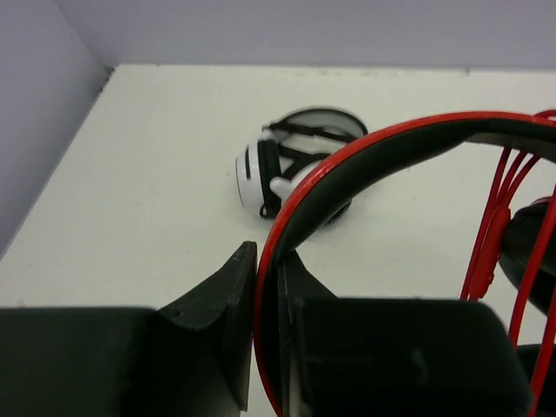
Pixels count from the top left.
* **camera range to the spot at column 357, row 88:** 55.8 centimeters
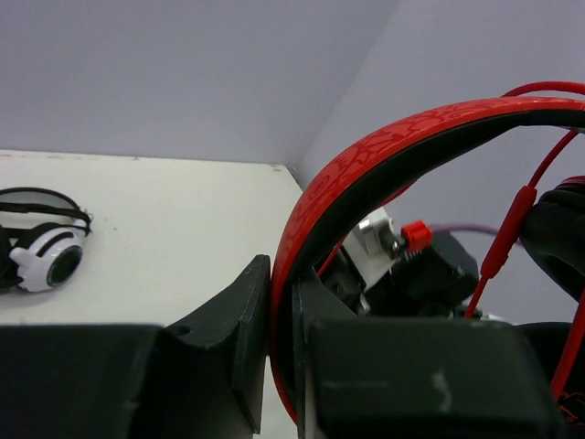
* **camera range to the spot at column 290, row 175:** 106.5 centimeters
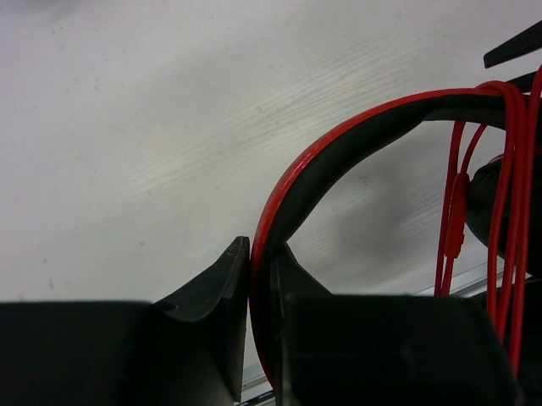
* **camera range to the spot at column 240, row 128:** 28.9 centimeters
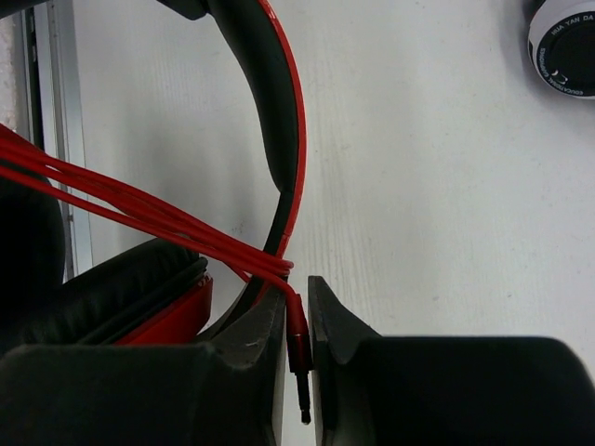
* **camera range to the spot at column 234, row 214:** 29.0 centimeters
